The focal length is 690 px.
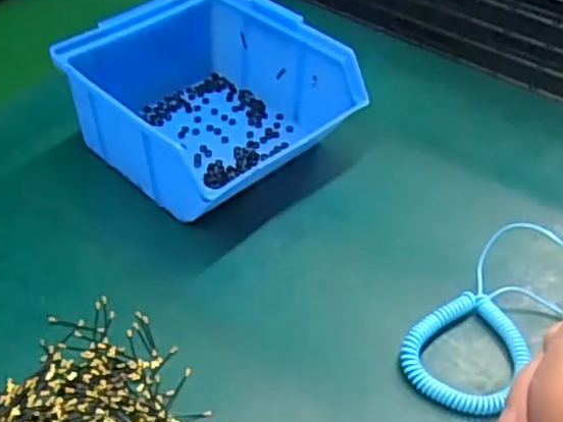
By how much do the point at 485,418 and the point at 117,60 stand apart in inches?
11.02

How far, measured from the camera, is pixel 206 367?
30.8 cm

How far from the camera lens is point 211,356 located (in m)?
0.313

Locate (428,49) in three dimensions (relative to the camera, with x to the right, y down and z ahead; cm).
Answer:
(10.6, -11.6, 50.3)

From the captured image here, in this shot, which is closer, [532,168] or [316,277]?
[316,277]

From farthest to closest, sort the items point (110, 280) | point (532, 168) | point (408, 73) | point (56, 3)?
point (56, 3)
point (408, 73)
point (532, 168)
point (110, 280)

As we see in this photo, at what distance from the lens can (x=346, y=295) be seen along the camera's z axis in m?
0.346

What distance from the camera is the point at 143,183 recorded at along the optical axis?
38.2 cm

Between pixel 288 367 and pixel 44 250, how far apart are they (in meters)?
0.146

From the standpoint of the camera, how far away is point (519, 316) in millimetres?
336

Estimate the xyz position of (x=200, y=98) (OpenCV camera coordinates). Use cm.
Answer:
(-5.2, -7.2, 44.5)

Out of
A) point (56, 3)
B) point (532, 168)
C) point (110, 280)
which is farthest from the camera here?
point (56, 3)

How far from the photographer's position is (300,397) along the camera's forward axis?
30.0cm

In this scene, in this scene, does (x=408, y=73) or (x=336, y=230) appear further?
(x=408, y=73)

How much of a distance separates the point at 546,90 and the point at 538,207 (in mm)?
111

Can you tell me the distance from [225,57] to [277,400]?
9.48 inches

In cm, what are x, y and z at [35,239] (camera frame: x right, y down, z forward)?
(-13.2, 1.5, 36.4)

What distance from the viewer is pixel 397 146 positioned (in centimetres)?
41.8

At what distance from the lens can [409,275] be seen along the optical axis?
361 mm

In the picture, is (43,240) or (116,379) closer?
(116,379)

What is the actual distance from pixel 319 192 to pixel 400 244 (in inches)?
2.13

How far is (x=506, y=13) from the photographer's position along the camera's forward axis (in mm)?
457

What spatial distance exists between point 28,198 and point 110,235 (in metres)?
0.056
